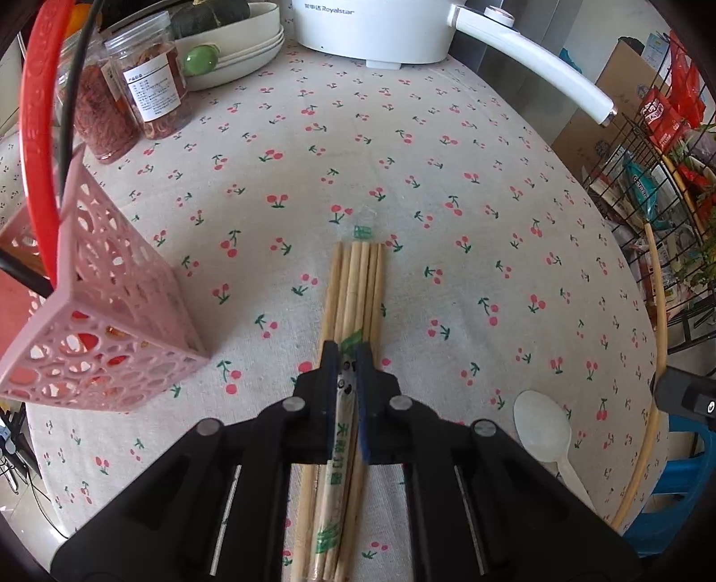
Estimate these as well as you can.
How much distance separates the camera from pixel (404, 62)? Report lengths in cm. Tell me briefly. Somewhere near 22.8 cm.
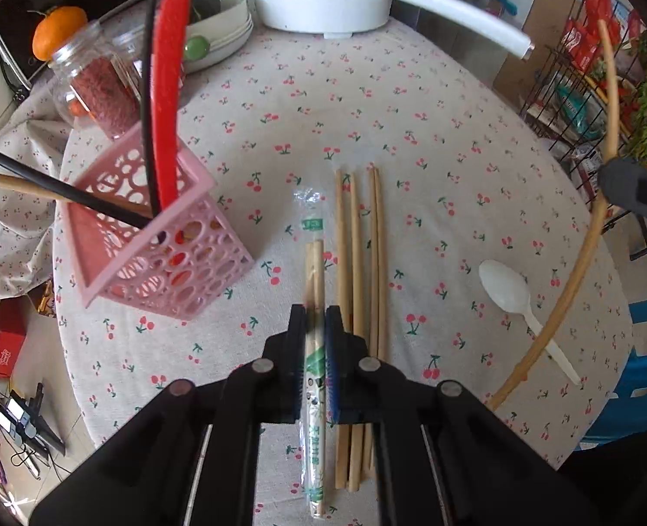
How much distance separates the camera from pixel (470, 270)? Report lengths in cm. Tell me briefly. Somewhere near 17.6 cm.
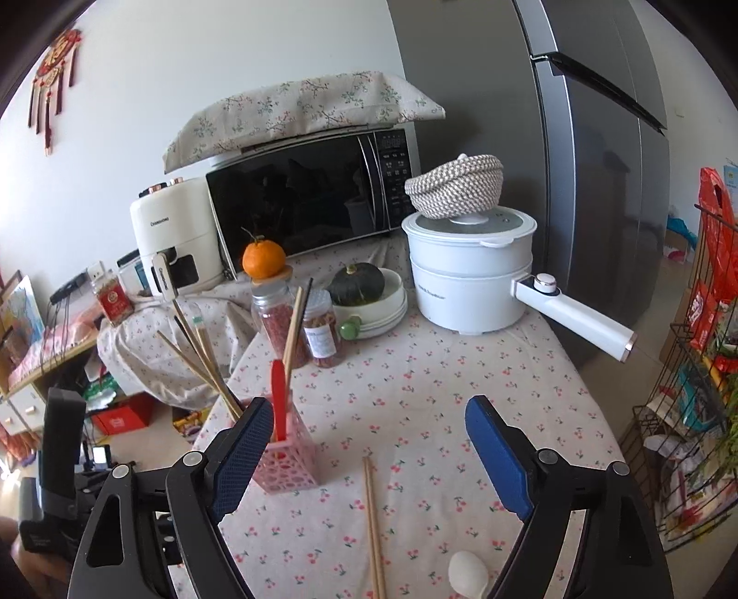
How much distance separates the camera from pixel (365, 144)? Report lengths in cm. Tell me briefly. Somewhere near 54.3 cm.
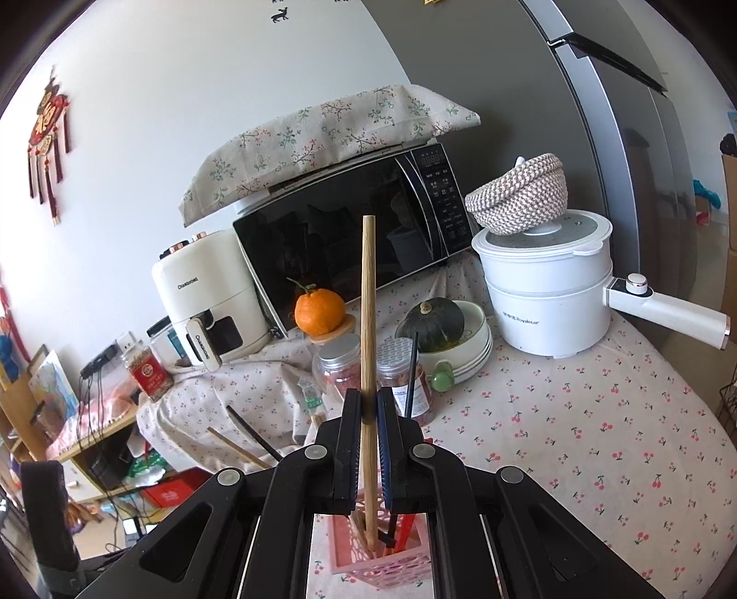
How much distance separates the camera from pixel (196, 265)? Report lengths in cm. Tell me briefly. Somewhere near 52.1 cm.
